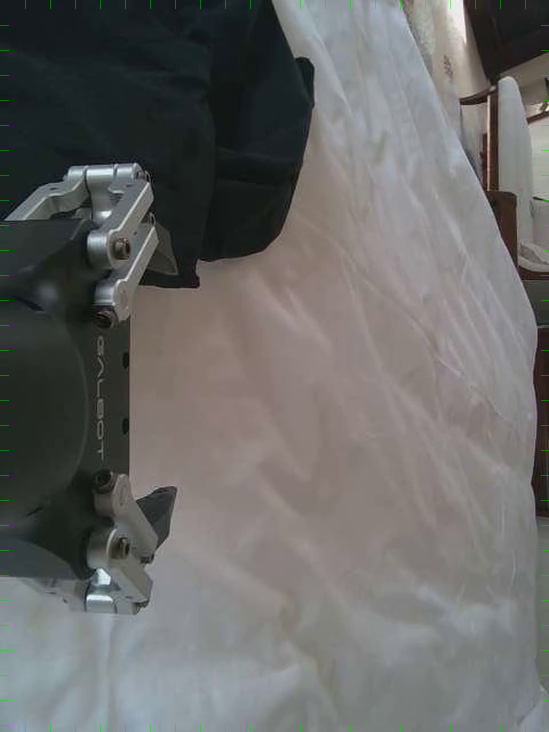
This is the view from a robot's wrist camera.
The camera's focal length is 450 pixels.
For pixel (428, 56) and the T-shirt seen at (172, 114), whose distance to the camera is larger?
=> pixel (428, 56)
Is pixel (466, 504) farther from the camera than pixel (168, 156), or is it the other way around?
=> pixel (466, 504)
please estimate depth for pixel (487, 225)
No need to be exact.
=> 40 inches
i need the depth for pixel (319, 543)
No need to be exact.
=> 16 inches
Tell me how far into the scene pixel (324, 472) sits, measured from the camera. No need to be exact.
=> 17 inches
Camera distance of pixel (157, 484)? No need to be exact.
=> 11 inches
